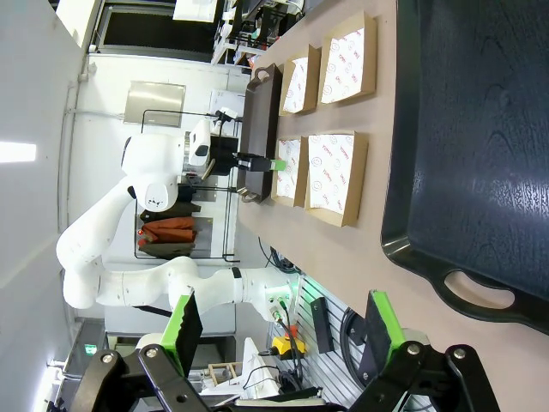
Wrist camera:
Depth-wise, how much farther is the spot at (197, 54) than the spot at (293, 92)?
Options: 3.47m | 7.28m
3.47m
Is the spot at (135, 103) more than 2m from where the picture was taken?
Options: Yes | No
Yes
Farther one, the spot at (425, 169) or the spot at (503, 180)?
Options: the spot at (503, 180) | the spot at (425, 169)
the spot at (425, 169)
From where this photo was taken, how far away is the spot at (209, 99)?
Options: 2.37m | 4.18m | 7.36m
4.18m
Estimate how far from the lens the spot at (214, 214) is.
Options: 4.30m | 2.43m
4.30m
